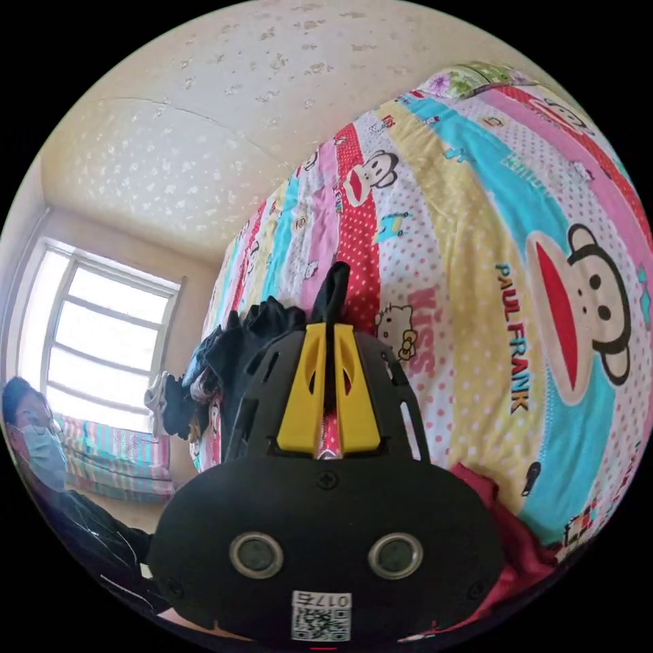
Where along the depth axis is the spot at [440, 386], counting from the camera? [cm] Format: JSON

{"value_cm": 20.6}

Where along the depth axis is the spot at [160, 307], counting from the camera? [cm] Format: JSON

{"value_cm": 160.1}

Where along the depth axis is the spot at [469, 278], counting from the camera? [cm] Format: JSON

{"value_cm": 20.5}

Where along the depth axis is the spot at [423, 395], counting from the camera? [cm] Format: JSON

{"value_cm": 21.7}

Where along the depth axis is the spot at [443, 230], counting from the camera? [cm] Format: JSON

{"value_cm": 24.1}

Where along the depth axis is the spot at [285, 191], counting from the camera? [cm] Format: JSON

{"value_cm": 81.7}

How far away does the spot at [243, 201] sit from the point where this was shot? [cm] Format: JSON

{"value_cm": 104.9}

